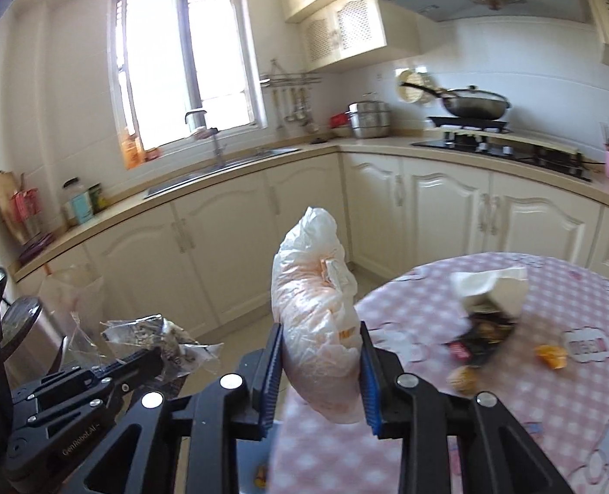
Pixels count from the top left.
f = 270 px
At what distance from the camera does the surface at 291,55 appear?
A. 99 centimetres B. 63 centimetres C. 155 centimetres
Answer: C
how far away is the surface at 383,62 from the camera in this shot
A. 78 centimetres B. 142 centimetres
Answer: B
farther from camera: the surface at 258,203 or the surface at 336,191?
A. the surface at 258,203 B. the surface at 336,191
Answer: B
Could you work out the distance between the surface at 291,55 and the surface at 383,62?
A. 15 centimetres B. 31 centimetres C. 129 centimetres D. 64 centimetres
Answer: D
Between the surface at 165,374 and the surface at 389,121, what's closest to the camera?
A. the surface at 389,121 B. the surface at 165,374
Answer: B
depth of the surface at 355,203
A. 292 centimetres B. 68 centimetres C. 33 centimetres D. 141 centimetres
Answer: D
